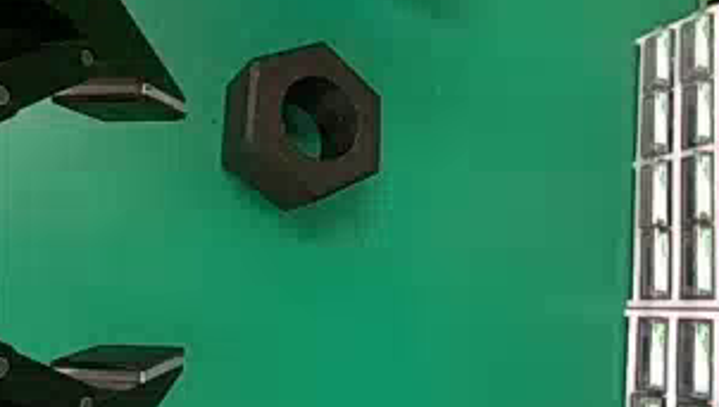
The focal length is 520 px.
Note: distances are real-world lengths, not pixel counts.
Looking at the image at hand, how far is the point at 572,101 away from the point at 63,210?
46.5 cm

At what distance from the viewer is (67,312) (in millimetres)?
270

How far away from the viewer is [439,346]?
0.392 meters

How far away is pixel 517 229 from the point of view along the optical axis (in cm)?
45.7

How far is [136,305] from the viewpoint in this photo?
0.942 feet

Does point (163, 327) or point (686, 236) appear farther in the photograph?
point (686, 236)

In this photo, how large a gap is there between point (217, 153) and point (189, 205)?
0.037 m

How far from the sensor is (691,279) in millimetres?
479

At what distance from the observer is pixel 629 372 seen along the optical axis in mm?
504

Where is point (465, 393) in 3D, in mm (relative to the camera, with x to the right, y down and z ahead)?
(85, 153, 399)

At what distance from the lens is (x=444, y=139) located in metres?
0.425

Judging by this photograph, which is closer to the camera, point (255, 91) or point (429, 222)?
point (255, 91)

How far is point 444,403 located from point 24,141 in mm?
319

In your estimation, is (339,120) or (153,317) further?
(339,120)

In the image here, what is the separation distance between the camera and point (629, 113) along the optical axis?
583mm

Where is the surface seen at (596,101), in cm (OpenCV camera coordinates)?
(26.1, -11.3, 55.1)

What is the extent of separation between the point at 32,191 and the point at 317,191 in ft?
0.467

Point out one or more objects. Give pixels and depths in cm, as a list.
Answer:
- nut (260, 141): 28.7 cm
